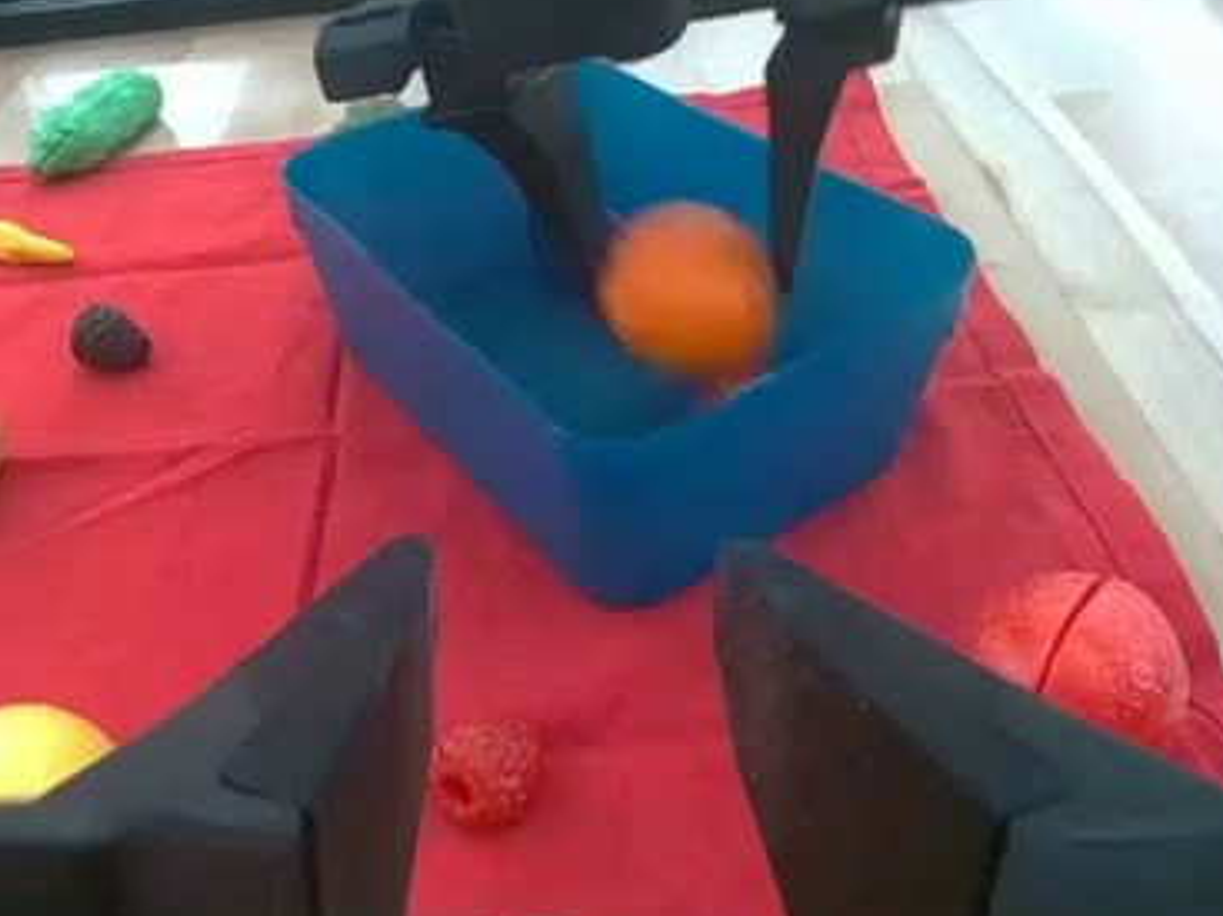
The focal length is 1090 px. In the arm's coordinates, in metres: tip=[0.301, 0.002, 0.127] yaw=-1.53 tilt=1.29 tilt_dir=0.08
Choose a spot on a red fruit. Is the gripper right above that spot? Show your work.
Red fruit: pixel (484, 761)
Spot straight below the gripper: below the picture
Error right in the picture ≈ -0.020 m
Error up in the picture ≈ 0.073 m
Picture right, in the arm's axes = (cos(yaw), sin(yaw)) = (cos(-1.53), sin(-1.53)) = (0.041, -0.999)
Picture up, in the arm's axes = (-sin(yaw), cos(yaw)) = (0.999, 0.041)
Move = error right × picture right + error up × picture up = -0.020 × (0.041, -0.999) + 0.073 × (0.999, 0.041) = (0.072, 0.023) m
Target = tip + move = (0.301, 0.002) + (0.072, 0.023) = (0.373, 0.025) m
Distance to move = √(0.072² + 0.023²) = 0.076 m
Lined up (within 0.02 m)? 0.076 ≥ 0.02, so no
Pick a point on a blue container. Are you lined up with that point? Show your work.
Blue container: pixel (641, 471)
Spot straight below the gripper: below the picture
Error right in the picture ≈ 0.020 m
Error up in the picture ≈ 0.117 m
Picture right, in the arm's axes = (cos(yaw), sin(yaw)) = (cos(-1.53), sin(-1.53)) = (0.041, -0.999)
Picture up, in the arm's axes = (-sin(yaw), cos(yaw)) = (0.999, 0.041)
Move = error right × picture right + error up × picture up = 0.020 × (0.041, -0.999) + 0.117 × (0.999, 0.041) = (0.118, -0.015) m
Target = tip + move = (0.301, 0.002) + (0.118, -0.015) = (0.419, -0.013) m
Distance to move = √(0.118² + (-0.015)²) = 0.119 m
Lined up (within 0.02 m)? 0.119 ≥ 0.02, so no
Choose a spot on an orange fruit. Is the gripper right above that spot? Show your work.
Orange fruit: pixel (684, 278)
Spot straight below the gripper: below the picture
Error right in the picture ≈ 0.045 m
Error up in the picture ≈ 0.211 m
Picture right, in the arm's axes = (cos(yaw), sin(yaw)) = (cos(-1.53), sin(-1.53)) = (0.041, -0.999)
Picture up, in the arm's axes = (-sin(yaw), cos(yaw)) = (0.999, 0.041)
Move = error right × picture right + error up × picture up = 0.045 × (0.041, -0.999) + 0.211 × (0.999, 0.041) = (0.213, -0.036) m
Target = tip + move = (0.301, 0.002) + (0.213, -0.036) = (0.514, -0.034) m
Distance to move = √(0.213² + (-0.036)²) = 0.216 m
Lined up (within 0.02 m)? 0.216 ≥ 0.02, so no
